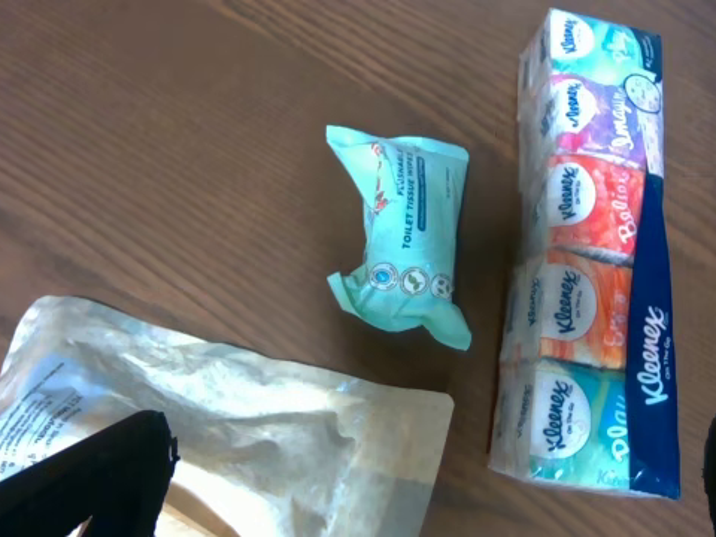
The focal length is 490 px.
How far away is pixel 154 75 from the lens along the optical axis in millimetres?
324

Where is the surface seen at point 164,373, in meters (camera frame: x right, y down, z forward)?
(-0.096, 0.053, 0.252)

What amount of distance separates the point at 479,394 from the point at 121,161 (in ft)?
0.82

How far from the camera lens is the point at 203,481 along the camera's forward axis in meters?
0.20

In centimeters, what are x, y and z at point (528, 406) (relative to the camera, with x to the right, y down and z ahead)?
(7.6, 6.1, 20.9)

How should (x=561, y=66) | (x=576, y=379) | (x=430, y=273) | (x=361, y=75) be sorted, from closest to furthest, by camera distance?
(x=576, y=379)
(x=430, y=273)
(x=561, y=66)
(x=361, y=75)

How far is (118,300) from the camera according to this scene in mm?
275

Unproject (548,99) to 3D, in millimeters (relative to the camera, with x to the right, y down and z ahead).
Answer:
(107, -95, 263)

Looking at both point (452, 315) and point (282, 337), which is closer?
point (452, 315)

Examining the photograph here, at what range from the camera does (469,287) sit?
0.28 metres

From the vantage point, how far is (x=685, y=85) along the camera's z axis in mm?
330

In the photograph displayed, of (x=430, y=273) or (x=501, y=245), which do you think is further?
(x=501, y=245)

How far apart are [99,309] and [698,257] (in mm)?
355

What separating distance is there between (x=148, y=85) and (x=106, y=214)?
0.299 feet

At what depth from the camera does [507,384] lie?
23.8cm

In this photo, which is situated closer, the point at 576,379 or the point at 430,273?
the point at 576,379

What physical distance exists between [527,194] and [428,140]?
0.226 ft

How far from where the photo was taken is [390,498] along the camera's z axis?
22.1 cm

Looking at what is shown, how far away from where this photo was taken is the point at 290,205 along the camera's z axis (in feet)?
0.97

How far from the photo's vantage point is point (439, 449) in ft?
0.74

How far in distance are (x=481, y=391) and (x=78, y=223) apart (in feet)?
0.81

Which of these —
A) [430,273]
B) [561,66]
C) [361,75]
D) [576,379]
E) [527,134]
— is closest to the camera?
[576,379]

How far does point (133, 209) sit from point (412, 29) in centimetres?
22.2
